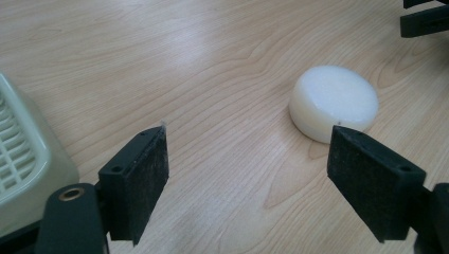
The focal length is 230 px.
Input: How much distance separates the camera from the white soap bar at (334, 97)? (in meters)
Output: 0.173 meters
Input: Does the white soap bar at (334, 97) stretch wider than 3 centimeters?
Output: yes
